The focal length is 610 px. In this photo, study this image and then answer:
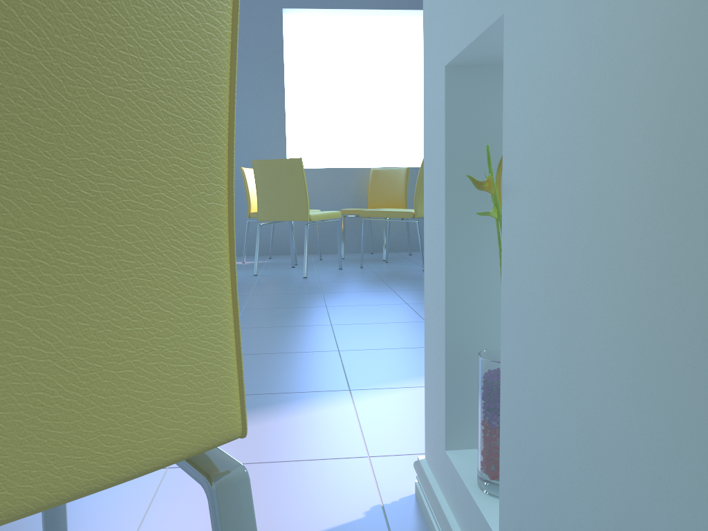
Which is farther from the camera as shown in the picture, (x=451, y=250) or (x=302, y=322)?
(x=302, y=322)

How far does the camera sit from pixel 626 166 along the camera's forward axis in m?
0.35

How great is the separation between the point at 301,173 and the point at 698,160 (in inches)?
131

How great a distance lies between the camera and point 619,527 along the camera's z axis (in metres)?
0.36

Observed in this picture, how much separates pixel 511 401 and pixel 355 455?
615 mm

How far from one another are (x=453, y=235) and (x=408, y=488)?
44 centimetres

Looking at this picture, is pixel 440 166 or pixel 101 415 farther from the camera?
pixel 440 166

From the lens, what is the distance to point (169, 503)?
0.94 metres

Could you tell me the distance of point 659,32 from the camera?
312 millimetres

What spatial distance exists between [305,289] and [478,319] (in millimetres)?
2395

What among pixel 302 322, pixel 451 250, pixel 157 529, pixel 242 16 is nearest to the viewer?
pixel 451 250

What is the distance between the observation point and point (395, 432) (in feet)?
3.98

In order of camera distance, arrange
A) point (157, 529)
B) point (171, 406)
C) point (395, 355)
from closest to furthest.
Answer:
point (171, 406) → point (157, 529) → point (395, 355)

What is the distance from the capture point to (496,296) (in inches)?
31.2

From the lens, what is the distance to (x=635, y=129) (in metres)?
0.34

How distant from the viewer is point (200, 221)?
12.1 inches

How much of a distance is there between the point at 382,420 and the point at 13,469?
1.08 m

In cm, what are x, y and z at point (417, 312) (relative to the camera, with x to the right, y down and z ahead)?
(25, 19, 246)

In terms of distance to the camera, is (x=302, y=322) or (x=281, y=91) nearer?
(x=302, y=322)

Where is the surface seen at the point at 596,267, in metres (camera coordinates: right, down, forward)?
(0.15, 0.00, 0.39)

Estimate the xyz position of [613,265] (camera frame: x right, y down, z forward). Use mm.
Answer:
(154, 0, 364)

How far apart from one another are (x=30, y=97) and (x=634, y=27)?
30 cm

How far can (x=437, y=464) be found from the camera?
2.81ft
